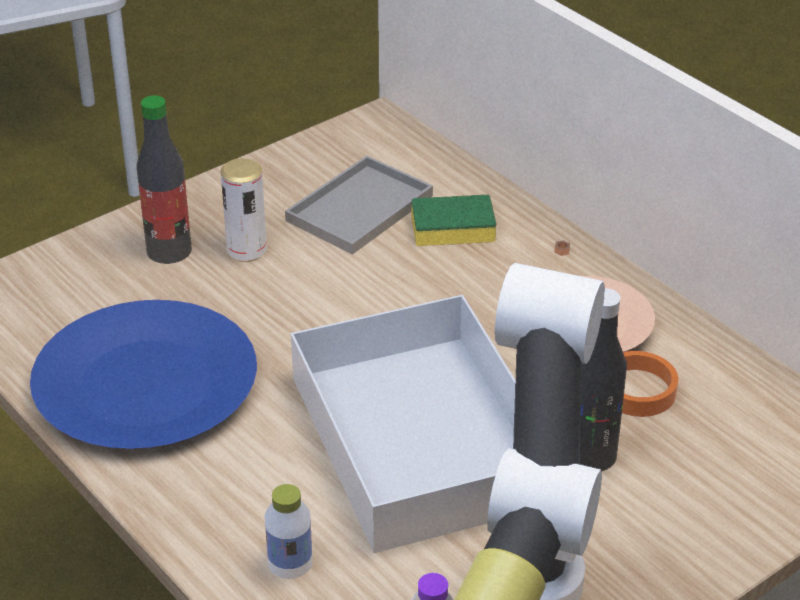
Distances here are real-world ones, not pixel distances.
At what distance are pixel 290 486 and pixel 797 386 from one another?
0.659 m

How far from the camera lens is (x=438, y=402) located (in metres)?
1.986

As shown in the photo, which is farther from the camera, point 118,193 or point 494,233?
point 118,193

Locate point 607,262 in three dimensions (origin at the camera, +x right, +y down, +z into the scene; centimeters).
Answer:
(27.3, -4.9, 220.4)

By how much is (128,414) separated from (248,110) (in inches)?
73.10

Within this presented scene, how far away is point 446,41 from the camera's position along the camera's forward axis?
7.677ft

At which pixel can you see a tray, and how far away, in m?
(358,204), 2.301 m

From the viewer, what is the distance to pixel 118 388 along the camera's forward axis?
200.4 centimetres

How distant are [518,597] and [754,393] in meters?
0.725

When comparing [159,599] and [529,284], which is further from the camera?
[159,599]

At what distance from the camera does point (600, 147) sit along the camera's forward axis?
216.2cm

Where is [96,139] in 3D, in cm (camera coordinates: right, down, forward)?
(-66.2, -35.0, 364.7)

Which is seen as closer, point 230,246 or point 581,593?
point 581,593

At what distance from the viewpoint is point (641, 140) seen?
2091 mm

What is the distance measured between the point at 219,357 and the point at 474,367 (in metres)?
0.311

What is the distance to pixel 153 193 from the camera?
2.132 meters

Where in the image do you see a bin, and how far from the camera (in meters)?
(409, 416), 1.967 meters

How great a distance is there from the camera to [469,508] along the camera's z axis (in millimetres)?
1811

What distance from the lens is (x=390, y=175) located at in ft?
7.717
